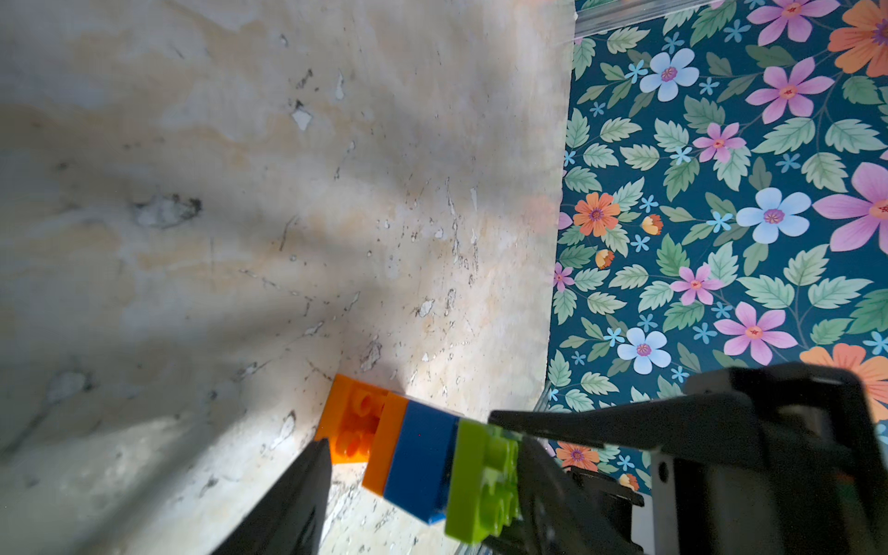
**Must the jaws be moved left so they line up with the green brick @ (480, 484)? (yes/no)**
no

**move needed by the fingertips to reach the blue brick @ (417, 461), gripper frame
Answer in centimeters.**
0.4 centimeters left; 0.9 centimeters down; 0.4 centimeters forward

